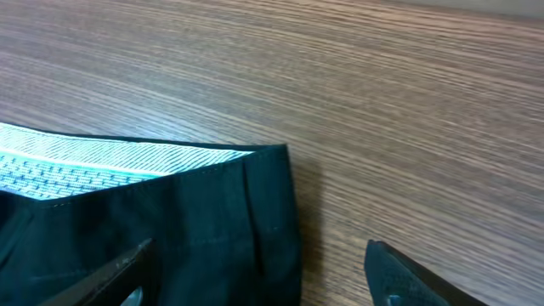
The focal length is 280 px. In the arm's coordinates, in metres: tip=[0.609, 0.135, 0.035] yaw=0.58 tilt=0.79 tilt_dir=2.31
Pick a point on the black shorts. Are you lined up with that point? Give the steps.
Black shorts: at (100, 192)
Where the gripper would land if it went straight down: (283, 253)
Offset right in the picture ≈ -0.108 m
Offset up in the picture ≈ 0.032 m
Picture right, in the arm's axes = (cos(yaw), sin(yaw)) = (cos(0.58), sin(0.58)) = (0.836, 0.548)
Picture up, in the arm's axes = (-sin(yaw), cos(yaw)) = (-0.548, 0.836)
Move = offset right · picture right + offset up · picture up = -0.108 · (0.836, 0.548) + 0.032 · (-0.548, 0.836) = (-0.108, -0.032) m
New position = tip + move = (0.609, 0.135) + (-0.108, -0.032) = (0.501, 0.103) m
Distance to move = √((-0.108)² + (-0.032)²) = 0.113 m
Lined up (within 0.02 m)? 0.113 ≥ 0.02, so no
